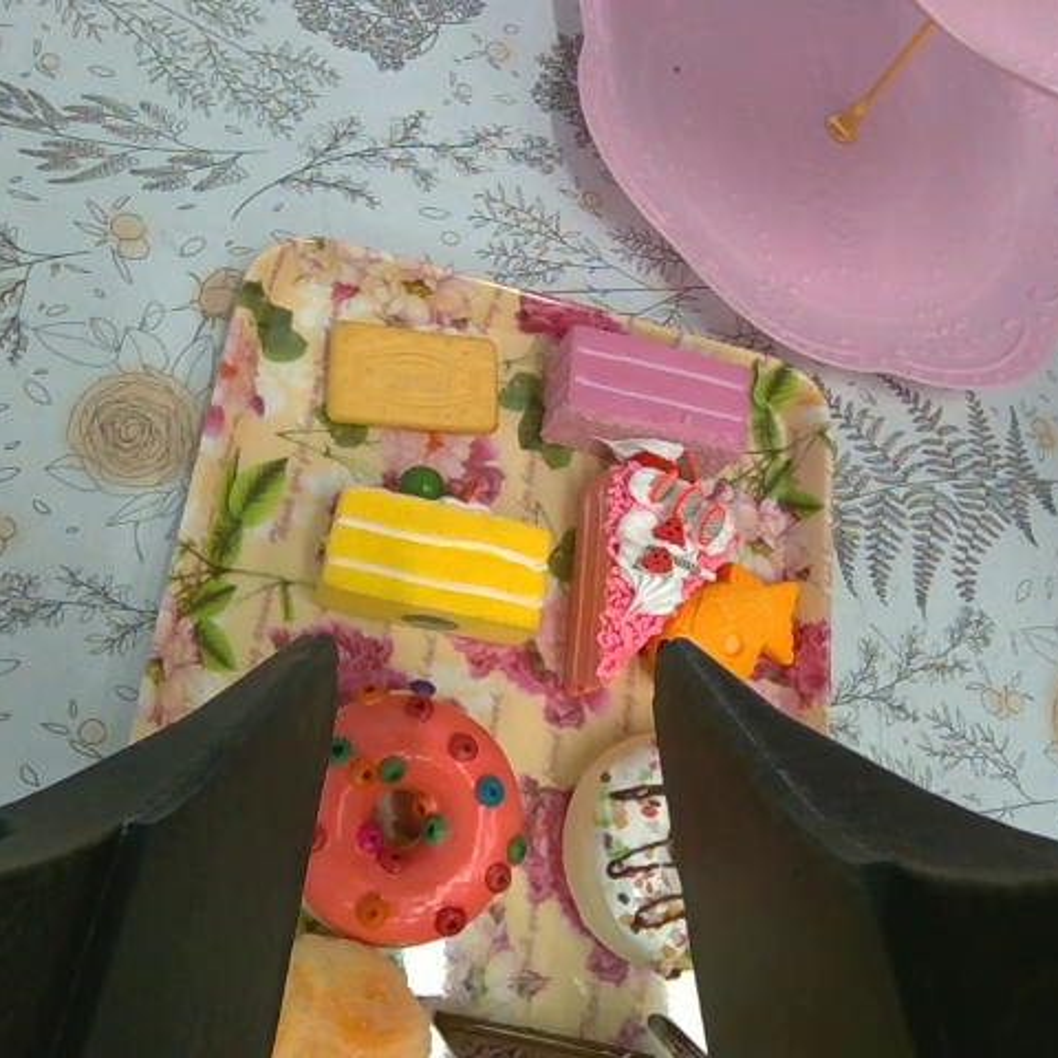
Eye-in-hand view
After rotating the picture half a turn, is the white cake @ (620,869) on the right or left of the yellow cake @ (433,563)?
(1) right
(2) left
2
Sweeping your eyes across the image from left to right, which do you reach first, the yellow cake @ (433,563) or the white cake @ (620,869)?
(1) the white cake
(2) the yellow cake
2
